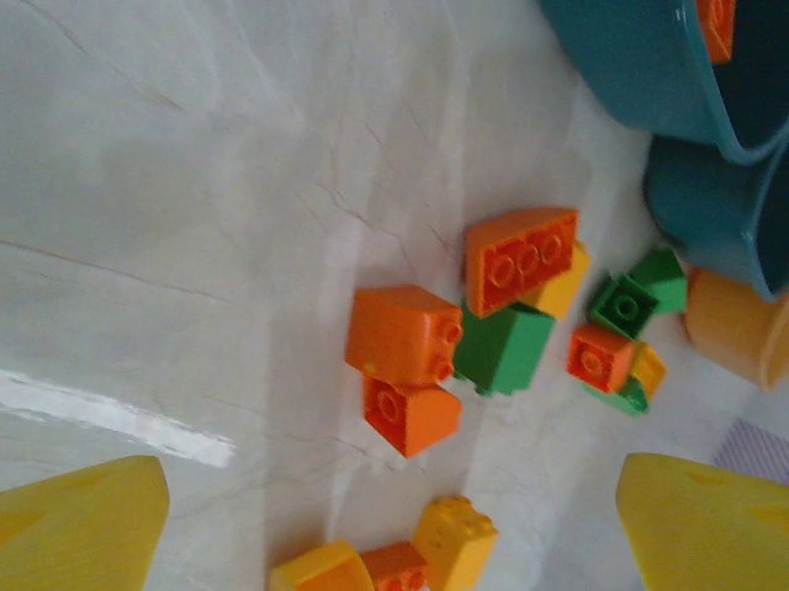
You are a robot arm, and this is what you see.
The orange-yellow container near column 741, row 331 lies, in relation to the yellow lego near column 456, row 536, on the right side of it in the image.
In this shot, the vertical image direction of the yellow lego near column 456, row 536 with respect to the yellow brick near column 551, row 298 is down.
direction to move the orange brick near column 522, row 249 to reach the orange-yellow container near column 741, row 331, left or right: right
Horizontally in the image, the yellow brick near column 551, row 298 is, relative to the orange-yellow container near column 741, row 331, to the left.
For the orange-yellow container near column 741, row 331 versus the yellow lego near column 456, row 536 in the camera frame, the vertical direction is up.
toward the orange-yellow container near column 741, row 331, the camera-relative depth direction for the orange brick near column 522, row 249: farther
